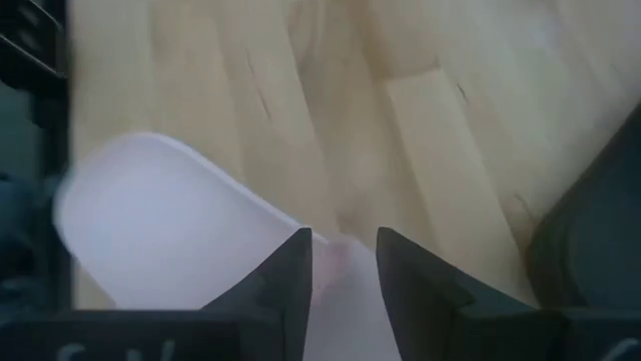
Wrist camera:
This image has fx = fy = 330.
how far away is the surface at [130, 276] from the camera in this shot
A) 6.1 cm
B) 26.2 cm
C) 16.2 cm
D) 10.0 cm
C)
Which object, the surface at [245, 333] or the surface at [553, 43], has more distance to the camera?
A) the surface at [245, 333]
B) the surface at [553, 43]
B)
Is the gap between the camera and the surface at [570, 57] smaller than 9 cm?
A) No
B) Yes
A)
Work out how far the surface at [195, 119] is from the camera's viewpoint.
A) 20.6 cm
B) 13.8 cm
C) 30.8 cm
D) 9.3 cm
A)
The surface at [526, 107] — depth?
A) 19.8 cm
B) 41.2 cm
A)
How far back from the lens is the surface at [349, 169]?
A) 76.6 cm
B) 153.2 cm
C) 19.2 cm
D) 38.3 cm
C)
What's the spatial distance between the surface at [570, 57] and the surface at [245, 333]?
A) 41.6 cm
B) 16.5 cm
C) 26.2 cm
C)
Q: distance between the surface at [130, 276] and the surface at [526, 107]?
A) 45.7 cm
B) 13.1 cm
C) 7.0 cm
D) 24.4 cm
D)
